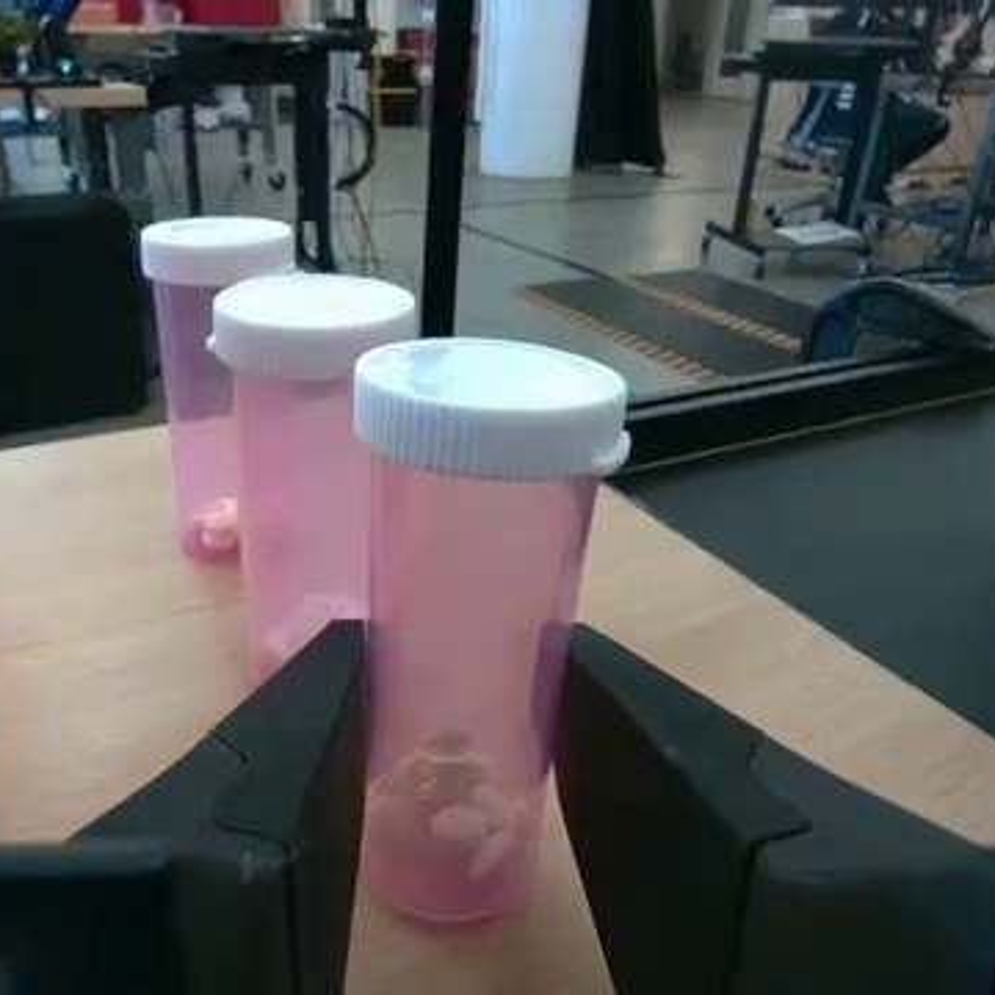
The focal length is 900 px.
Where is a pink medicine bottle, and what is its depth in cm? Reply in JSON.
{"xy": [474, 623], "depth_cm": 9.1}
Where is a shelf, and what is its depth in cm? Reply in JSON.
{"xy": [813, 703], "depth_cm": 14.3}
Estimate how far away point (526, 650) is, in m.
0.093
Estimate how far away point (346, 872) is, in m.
0.084
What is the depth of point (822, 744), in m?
0.135
